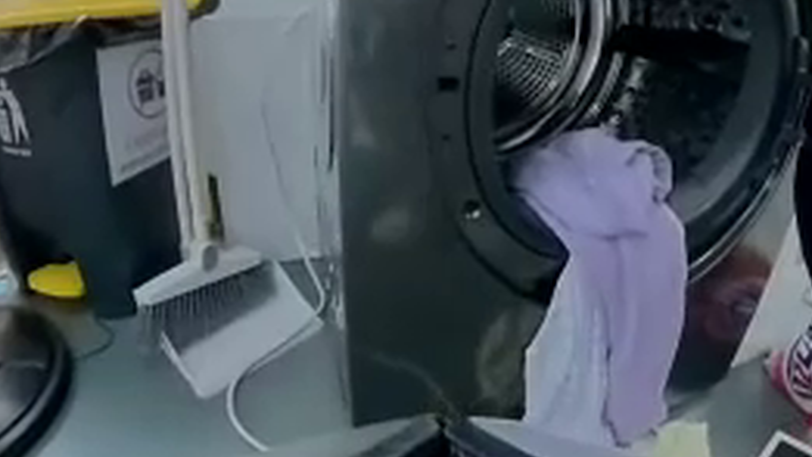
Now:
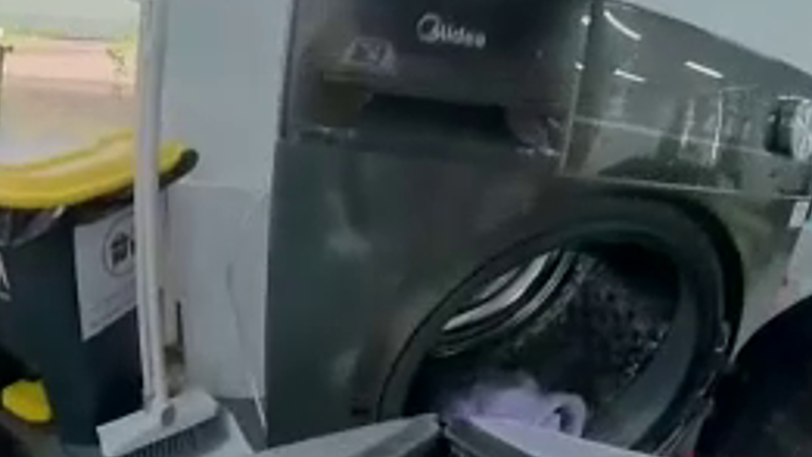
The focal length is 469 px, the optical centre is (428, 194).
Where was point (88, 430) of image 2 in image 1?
[124, 296]
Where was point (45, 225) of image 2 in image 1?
[65, 36]
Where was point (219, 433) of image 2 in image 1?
[266, 284]
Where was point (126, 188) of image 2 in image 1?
[150, 12]
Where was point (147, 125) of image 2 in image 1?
out of view
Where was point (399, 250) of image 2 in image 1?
out of view
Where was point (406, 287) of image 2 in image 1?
out of view
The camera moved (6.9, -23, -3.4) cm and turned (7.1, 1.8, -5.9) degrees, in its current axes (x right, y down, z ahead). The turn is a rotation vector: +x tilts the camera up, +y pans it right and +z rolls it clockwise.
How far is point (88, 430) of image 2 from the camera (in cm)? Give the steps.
Same point in image 1: (124, 296)
Lens distortion: too large to triangulate
Depth by eye ~ 71.2 cm
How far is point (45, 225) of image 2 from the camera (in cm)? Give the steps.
Same point in image 1: (65, 36)
Lens distortion: too large to triangulate
Depth by eye ~ 54.8 cm
